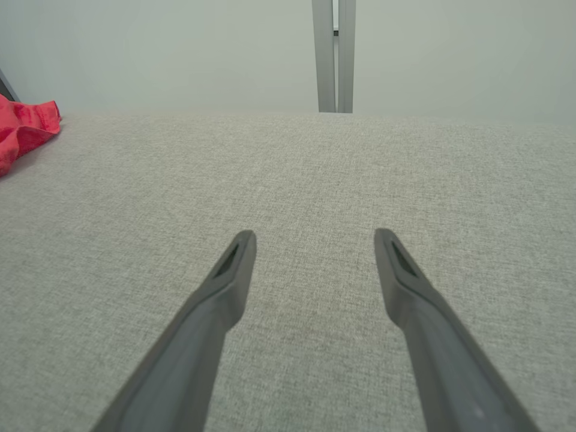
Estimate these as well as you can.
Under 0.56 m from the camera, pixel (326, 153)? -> Yes.
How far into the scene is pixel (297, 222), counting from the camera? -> ~0.192 m.
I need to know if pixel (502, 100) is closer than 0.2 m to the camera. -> No.
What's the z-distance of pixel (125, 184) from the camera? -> ~0.252 m.
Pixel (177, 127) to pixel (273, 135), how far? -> ~0.121 m.
